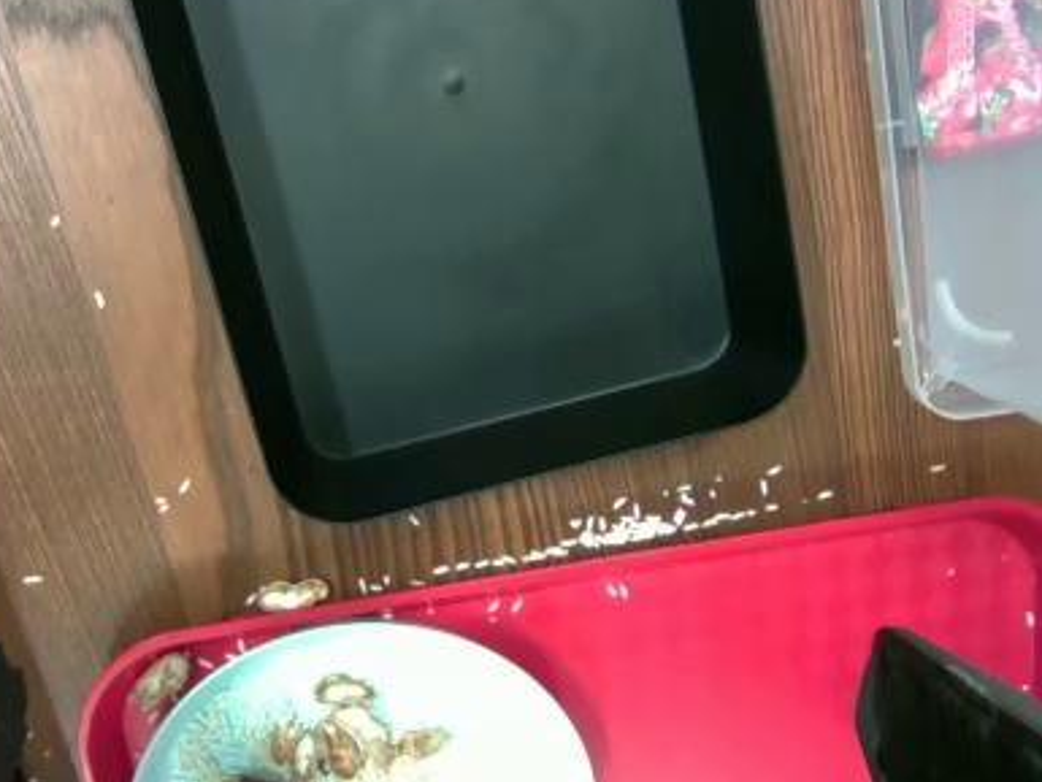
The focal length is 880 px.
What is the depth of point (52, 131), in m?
0.30
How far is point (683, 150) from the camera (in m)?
0.32
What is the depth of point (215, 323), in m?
0.32
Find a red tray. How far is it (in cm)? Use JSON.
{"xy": [699, 664], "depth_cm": 36.5}
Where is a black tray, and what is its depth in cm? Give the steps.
Location: (453, 50)
Edges: (193, 206), (765, 63)
Size in pixels = sqrt((765 - 193)^2 + (206 - 63)^2) = 590 px
Actual size ≈ 21.0 cm
Depth = focal length * actual size / size in pixels = 880 * 21.0 / 590 = 31.3 cm
